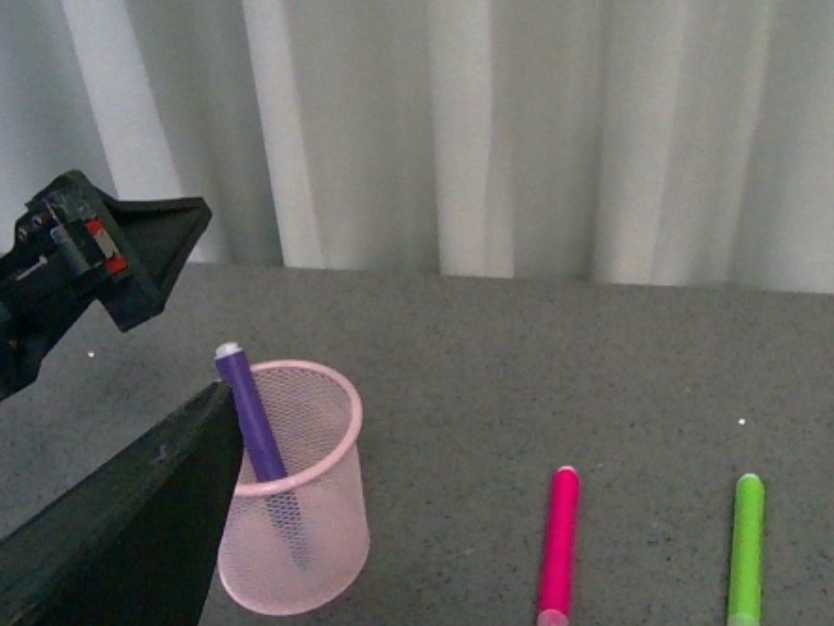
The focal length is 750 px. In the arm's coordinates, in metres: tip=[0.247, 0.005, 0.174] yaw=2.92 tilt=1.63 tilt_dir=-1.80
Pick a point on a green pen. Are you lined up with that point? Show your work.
Green pen: at (746, 561)
Spot straight below the gripper: below the picture
Offset right in the picture ≈ 0.127 m
Offset up in the picture ≈ 0.191 m
Picture right, in the arm's axes = (cos(yaw), sin(yaw)) = (cos(2.92), sin(2.92)) = (-0.976, 0.220)
Picture up, in the arm's axes = (-sin(yaw), cos(yaw)) = (-0.220, -0.976)
Move = offset right × picture right + offset up × picture up = 0.127 × (-0.976, 0.220) + 0.191 × (-0.220, -0.976) = (-0.166, -0.158) m
New position = tip + move = (0.247, 0.005) + (-0.166, -0.158) = (0.081, -0.153) m
Length of the move = √((-0.166)² + (-0.158)²) = 0.229 m
Lined up (within 0.02 m)? 0.229 ≥ 0.02, so no
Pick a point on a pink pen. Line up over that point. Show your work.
Pink pen: at (568, 485)
Spot straight below the gripper: below the picture
Offset right in the picture ≈ 0.040 m
Offset up in the picture ≈ 0.246 m
Picture right, in the arm's axes = (cos(yaw), sin(yaw)) = (cos(2.92), sin(2.92)) = (-0.976, 0.220)
Picture up, in the arm's axes = (-sin(yaw), cos(yaw)) = (-0.220, -0.976)
Move = offset right × picture right + offset up × picture up = 0.040 × (-0.976, 0.220) + 0.246 × (-0.220, -0.976) = (-0.093, -0.231) m
New position = tip + move = (0.247, 0.005) + (-0.093, -0.231) = (0.154, -0.226) m
Length of the move = √((-0.093)² + (-0.231)²) = 0.249 m
Lined up before the move (within 0.02 m)? 0.249 ≥ 0.02, so no
